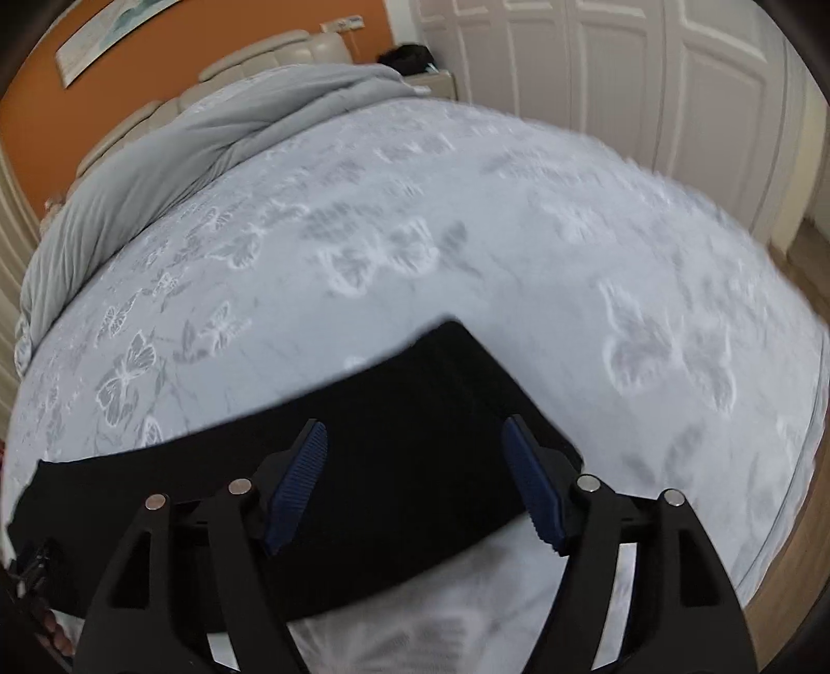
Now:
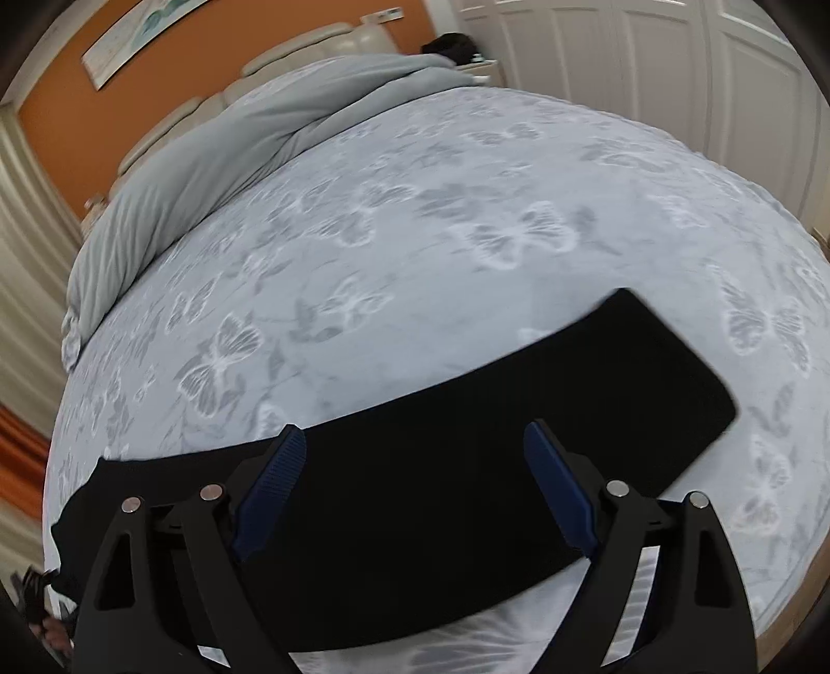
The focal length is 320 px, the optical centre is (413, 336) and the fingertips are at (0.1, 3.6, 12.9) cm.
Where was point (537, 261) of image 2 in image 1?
[387, 285]
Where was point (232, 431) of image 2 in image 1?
[127, 439]
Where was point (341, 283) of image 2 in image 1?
[219, 306]
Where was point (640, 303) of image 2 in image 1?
[469, 333]
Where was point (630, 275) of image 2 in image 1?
[489, 299]
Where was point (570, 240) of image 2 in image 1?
[431, 262]
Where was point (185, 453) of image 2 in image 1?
[95, 458]
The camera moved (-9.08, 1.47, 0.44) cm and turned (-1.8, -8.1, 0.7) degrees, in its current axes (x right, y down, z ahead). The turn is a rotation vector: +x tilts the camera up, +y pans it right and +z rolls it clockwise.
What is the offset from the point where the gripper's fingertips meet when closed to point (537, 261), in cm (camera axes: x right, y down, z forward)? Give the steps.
In image 1: (387, 285)
Lens distortion: too large to triangulate
Estimated depth ≈ 25.4 cm
Right of the camera ≈ 10.6 cm
Down from the camera ≈ -6.5 cm
From the fingertips = (right, down, depth) - fingertips = (10.6, -6.5, 25.4) - (0.1, 3.6, 12.9) = (10.5, -10.1, 12.5) cm
Between the fingers? no
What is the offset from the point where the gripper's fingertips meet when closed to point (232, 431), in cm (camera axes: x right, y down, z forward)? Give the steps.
In image 1: (127, 439)
Lens distortion: too large to triangulate
Estimated depth ≈ 24.8 cm
Right of the camera ≈ -16.4 cm
Down from the camera ≈ 8.6 cm
From the fingertips = (right, down, depth) - fingertips = (-16.4, 8.6, 24.8) - (0.1, 3.6, 12.9) = (-16.5, 5.0, 11.9) cm
Between the fingers? no
